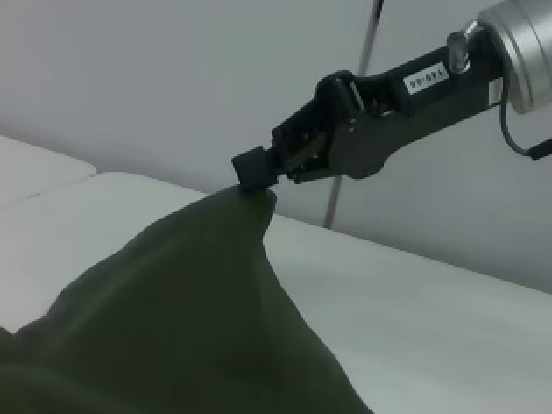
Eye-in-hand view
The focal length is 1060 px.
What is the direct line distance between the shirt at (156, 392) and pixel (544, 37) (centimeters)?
23.7 centimeters
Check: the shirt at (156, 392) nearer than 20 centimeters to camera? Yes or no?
No
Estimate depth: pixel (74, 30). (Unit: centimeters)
86.2 centimeters
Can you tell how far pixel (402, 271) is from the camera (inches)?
29.4 inches
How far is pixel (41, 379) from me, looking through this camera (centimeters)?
43.9 centimeters
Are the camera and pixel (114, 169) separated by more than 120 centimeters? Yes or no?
No
